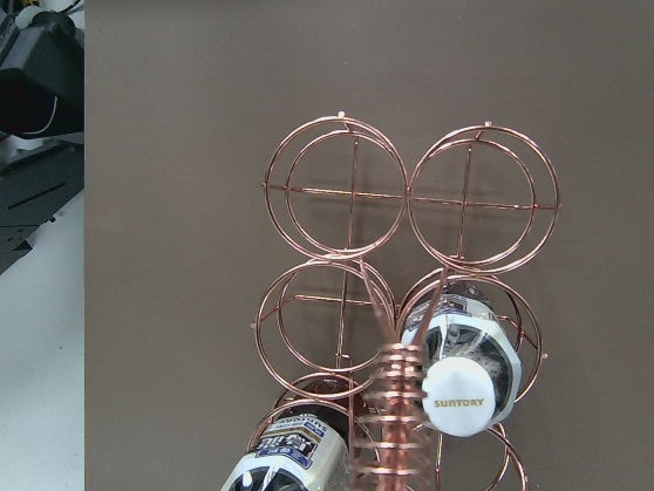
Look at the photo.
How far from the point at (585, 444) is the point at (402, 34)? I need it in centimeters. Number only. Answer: 36.4
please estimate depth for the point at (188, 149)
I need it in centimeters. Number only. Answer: 46.8
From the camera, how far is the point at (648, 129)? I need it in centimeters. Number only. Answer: 41.9
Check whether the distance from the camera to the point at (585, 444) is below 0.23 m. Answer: no
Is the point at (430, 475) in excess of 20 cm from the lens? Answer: yes
